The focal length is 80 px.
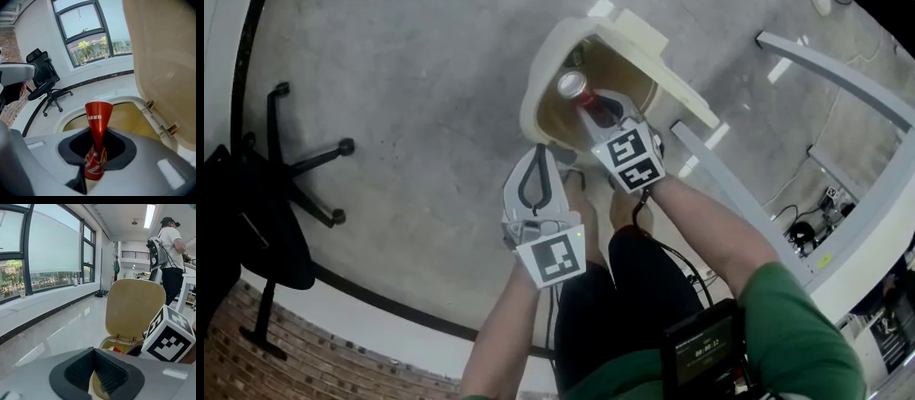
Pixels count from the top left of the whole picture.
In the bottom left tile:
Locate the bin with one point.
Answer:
(113,344)

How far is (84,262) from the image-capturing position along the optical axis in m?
2.520

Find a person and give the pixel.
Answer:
(168, 252)

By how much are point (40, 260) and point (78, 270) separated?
47.96 inches

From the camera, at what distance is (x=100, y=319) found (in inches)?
47.55

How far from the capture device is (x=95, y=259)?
3.041m

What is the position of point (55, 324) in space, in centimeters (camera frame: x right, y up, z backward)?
(-60.1, -31.4, -99.4)

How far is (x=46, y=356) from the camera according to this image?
510 mm

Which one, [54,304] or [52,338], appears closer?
[52,338]

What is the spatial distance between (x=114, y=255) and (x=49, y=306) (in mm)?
3059

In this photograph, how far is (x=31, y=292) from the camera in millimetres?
1045

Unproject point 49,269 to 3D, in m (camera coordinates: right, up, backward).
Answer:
(-0.973, 0.689, -1.402)

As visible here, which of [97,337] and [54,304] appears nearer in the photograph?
[97,337]

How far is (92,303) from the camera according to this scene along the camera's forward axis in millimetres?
1918

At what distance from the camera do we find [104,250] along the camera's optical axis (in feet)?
9.256

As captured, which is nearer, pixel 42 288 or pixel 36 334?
pixel 36 334

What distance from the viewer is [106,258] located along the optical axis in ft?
9.443

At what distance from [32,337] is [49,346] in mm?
302

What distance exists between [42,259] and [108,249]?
2.443m
